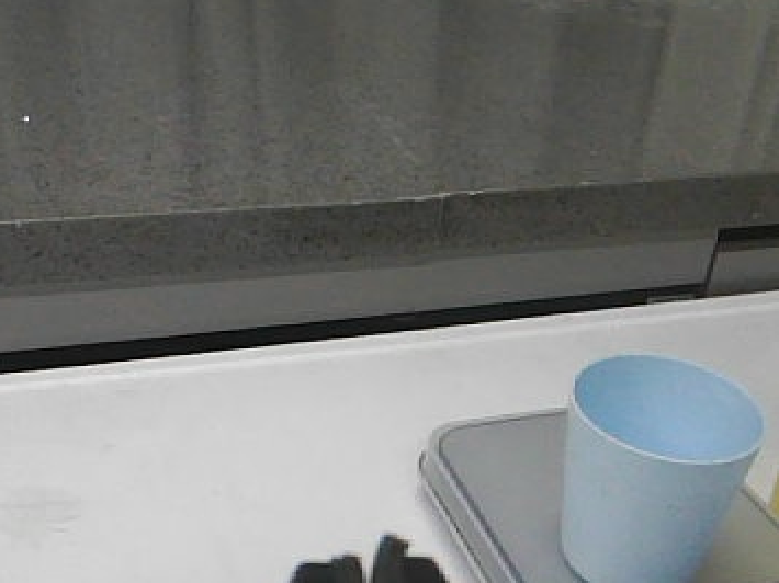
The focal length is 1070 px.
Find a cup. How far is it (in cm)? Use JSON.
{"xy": [655, 470], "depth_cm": 40.0}
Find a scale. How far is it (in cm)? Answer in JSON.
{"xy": [492, 496], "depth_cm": 50.6}
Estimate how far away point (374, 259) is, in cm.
66.9
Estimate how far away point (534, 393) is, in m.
0.651
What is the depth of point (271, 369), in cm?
65.4
